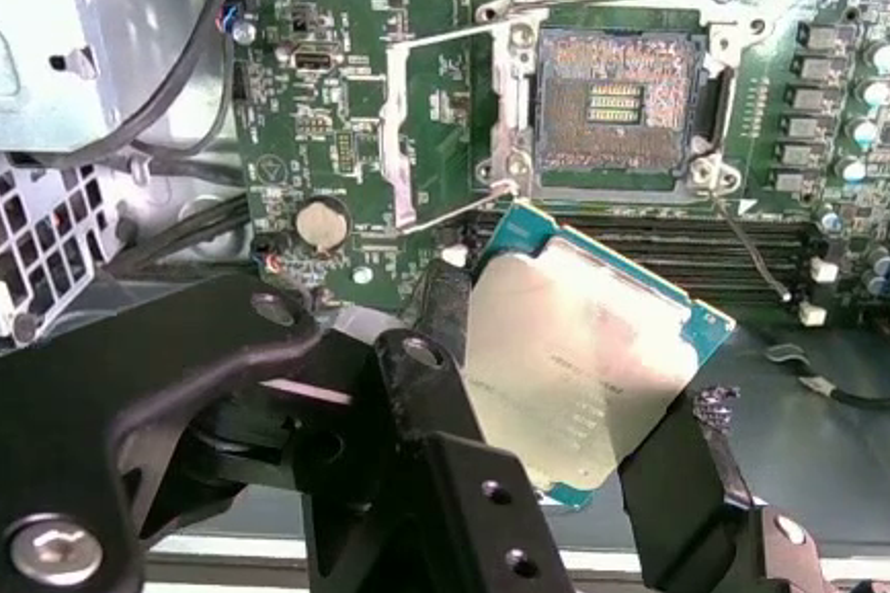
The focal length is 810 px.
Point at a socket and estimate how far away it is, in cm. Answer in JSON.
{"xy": [614, 95], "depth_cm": 29.5}
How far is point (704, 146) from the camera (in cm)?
30.5
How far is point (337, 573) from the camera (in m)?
0.104
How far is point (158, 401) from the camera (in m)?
0.083
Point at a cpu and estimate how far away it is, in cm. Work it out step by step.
Pixel: (583, 362)
Endpoints: (467, 306), (657, 420)
Size in pixels = √((657 − 467)² + (420 − 306)²) = 222 px
True size ≈ 4.0 cm
Distance = focal length × true size ÷ size in pixels = 810 × 4.0 ÷ 222 = 14.6 cm
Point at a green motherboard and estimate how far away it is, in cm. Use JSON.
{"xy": [880, 150], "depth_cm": 30.6}
